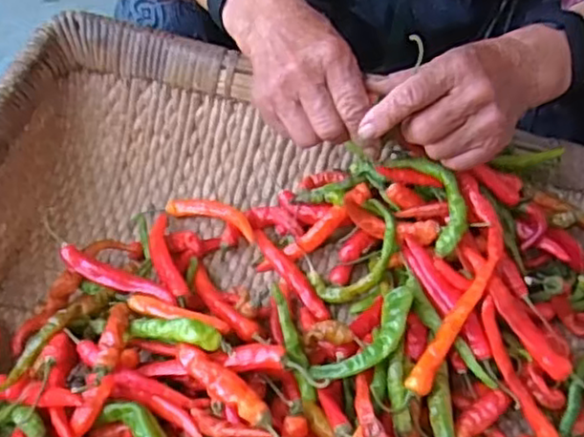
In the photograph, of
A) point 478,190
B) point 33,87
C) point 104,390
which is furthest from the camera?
point 33,87

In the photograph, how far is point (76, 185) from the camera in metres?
0.622

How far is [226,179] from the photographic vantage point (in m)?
0.605

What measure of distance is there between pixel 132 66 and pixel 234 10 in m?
0.121

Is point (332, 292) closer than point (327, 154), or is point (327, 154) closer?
point (332, 292)

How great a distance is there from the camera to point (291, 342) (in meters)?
0.466

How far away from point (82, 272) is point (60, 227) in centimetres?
9.4

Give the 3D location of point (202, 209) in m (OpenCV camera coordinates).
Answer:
(-0.078, -0.008, 0.587)

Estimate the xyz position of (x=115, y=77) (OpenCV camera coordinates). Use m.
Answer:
(-0.156, -0.125, 0.601)

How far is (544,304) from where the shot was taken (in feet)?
1.675

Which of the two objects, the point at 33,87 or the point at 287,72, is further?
the point at 33,87

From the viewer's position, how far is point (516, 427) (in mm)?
474

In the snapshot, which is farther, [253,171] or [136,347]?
[253,171]

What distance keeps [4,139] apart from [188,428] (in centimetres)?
27.7

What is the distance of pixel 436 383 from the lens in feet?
1.482

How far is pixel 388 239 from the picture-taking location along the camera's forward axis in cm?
51.7

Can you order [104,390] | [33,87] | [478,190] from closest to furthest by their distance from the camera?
1. [104,390]
2. [478,190]
3. [33,87]

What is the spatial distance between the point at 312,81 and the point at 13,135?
263mm

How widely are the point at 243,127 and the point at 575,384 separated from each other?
0.337 metres

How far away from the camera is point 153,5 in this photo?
2.020 ft

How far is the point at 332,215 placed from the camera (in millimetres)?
550

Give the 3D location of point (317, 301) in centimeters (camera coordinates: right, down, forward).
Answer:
(2.0, 6.5, 53.2)

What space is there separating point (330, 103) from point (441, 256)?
5.54 inches
